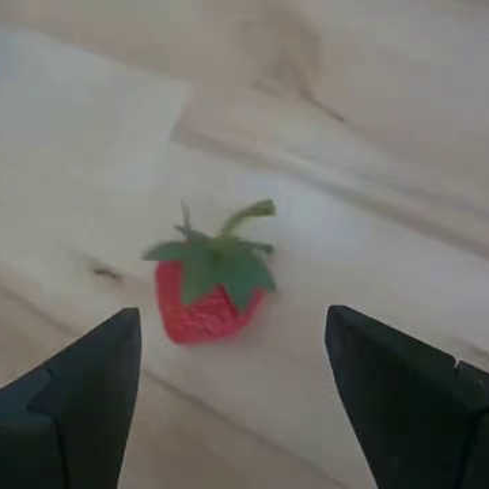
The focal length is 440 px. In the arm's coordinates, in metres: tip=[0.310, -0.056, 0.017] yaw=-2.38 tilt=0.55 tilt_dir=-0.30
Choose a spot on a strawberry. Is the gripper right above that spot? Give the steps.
Strawberry: pixel (213, 280)
Spot straight below the gripper: (246, 320)
Error right in the picture ≈ -0.007 m
Error up in the picture ≈ 0.011 m
Picture right, in the arm's axes = (cos(yaw), sin(yaw)) = (cos(-2.38), sin(-2.38)) = (-0.724, -0.690)
Picture up, in the arm's axes = (-sin(yaw), cos(yaw)) = (0.690, -0.724)
Move = error right × picture right + error up × picture up = -0.007 × (-0.724, -0.690) + 0.011 × (0.690, -0.724) = (0.013, -0.003) m
Goal = tip + move = (0.310, -0.056) + (0.013, -0.003) = (0.323, -0.059) m
Distance to move = √(0.013² + (-0.003)²) = 0.013 m
Lined up (within 0.02 m)? 0.013 < 0.02, so yes
